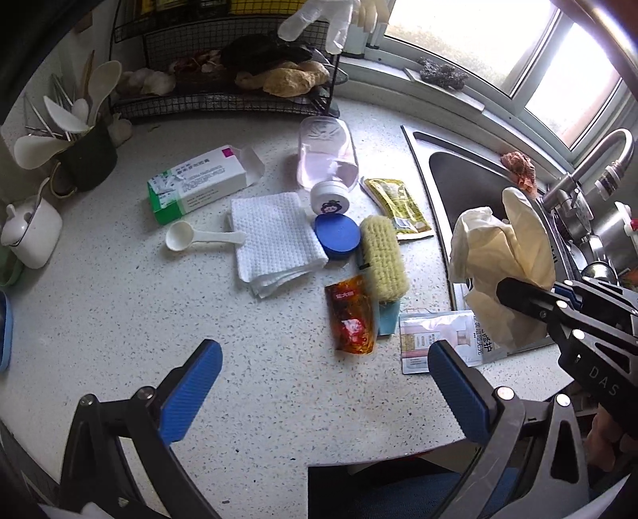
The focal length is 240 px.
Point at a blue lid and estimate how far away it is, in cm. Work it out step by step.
Pixel: (337, 237)
Edges: (327, 213), (350, 255)
Size in pixels = √((350 - 327)² + (255 - 213)²) = 48 px
Actual size ≈ 4.7 cm
Depth = focal length · actual size / size in pixels = 240 · 4.7 / 48 = 23.5 cm
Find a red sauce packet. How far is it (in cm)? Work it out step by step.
Pixel: (351, 315)
Edges: (345, 279), (357, 354)
Size in pixels = √((357 - 345)² + (354 - 279)²) = 76 px
Actual size ≈ 6.6 cm
Depth = focal length · actual size / size in pixels = 240 · 6.6 / 76 = 20.8 cm
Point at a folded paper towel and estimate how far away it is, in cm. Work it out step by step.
Pixel: (275, 239)
Edges: (235, 255), (308, 220)
Size in pixels = √((308 - 235)² + (255 - 220)²) = 81 px
Actual size ≈ 7.6 cm
Depth = focal length · actual size / size in pixels = 240 · 7.6 / 81 = 22.5 cm
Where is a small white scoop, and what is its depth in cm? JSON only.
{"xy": [199, 239], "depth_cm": 20.7}
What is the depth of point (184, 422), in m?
0.065
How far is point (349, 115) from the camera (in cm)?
36.7
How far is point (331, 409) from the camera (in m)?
0.177
